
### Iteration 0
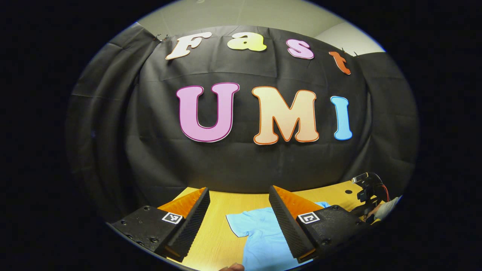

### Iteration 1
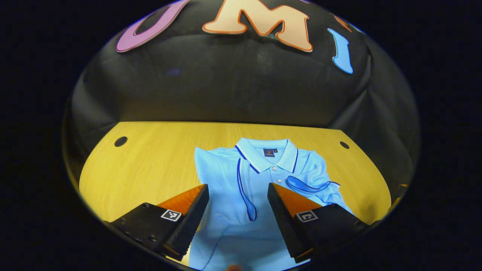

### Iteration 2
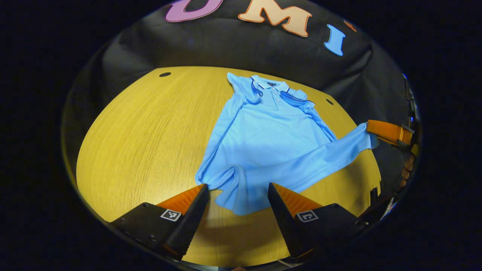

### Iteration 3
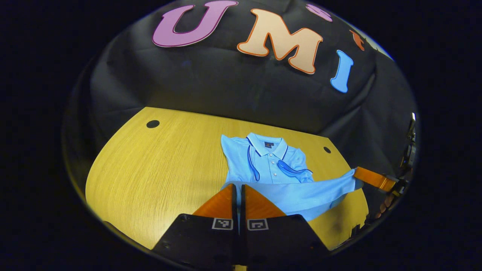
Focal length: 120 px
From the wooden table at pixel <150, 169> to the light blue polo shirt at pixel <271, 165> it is 33.7 cm.
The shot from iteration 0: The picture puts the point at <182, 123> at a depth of 52.9 cm.
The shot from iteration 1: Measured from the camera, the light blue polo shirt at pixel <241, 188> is 18.3 cm away.
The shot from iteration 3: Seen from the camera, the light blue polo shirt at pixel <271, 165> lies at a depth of 34.2 cm.
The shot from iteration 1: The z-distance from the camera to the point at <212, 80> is 27.7 cm.
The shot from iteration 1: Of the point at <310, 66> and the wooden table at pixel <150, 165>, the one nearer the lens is the wooden table at pixel <150, 165>.
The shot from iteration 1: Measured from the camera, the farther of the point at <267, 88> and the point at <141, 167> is the point at <267, 88>.
